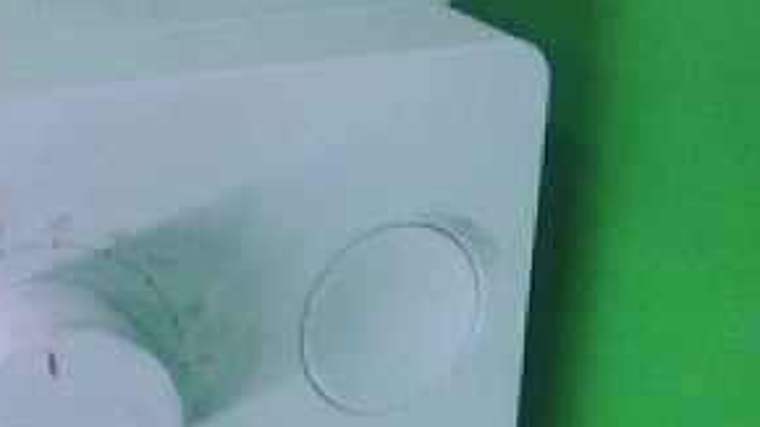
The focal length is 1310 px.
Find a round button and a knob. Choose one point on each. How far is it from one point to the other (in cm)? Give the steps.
Round button: pixel (394, 313), depth ≈ 22.3 cm
Knob: pixel (48, 404), depth ≈ 18.6 cm
Gap in the image plane ≈ 5.4 cm
Depth gap = 22.3 − 18.6 = 3.7 cm
Straight-line distance = √(gap in the image plane² + depth gap²) = √(5.4² + 3.7²) = 6.5 cm
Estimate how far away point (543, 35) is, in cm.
24.4
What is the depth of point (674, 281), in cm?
21.9
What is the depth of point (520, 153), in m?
0.22
